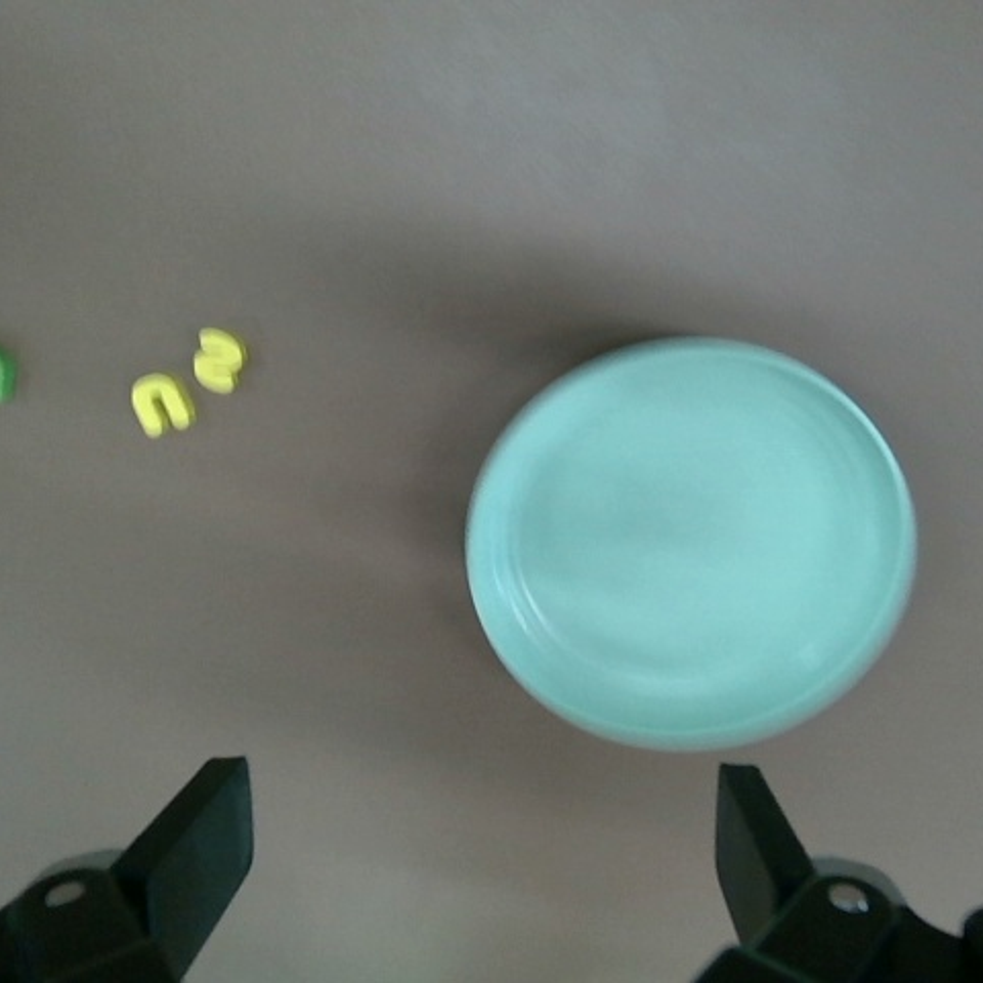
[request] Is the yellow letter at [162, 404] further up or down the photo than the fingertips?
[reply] The yellow letter at [162, 404] is further up in the photo.
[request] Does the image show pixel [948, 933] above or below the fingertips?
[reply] In the image, pixel [948, 933] is below the fingertips.
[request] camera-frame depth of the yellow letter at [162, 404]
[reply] Estimated at 368 millimetres.
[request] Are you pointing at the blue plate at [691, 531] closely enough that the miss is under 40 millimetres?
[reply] No
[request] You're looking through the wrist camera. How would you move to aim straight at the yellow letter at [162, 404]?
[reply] Shift it 165 millimetres to the left and 78 millimetres up.
